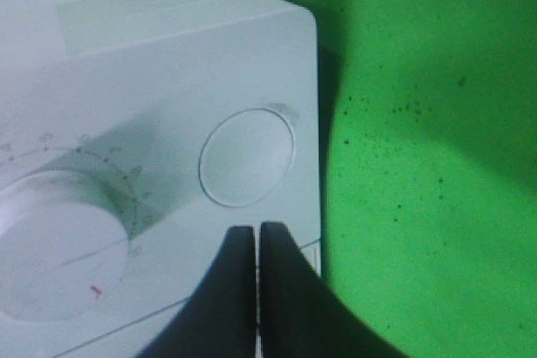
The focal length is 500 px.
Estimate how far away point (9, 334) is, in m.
0.15
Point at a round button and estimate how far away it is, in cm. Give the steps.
Location: (248, 153)
Opposite edges: (212, 199), (279, 115)
Apparent size = sqrt((279 - 212)^2 + (199 - 115)^2) = 107 px
True size ≈ 3.4 cm
Depth = focal length * true size / apparent size = 500 * 3.4 / 107 = 15.9 cm
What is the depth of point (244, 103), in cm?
15.3
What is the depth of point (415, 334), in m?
0.17
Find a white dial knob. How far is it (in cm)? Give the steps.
Location: (53, 252)
Opposite edges: (44, 172), (60, 319)
Apparent size = sqrt((60 - 44)^2 + (319 - 172)^2) = 148 px
True size ≈ 4.0 cm
Depth = focal length * true size / apparent size = 500 * 4.0 / 148 = 13.5 cm
